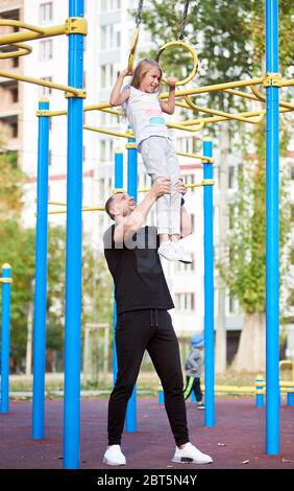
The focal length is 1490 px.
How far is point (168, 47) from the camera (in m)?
10.267
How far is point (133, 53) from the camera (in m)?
9.331
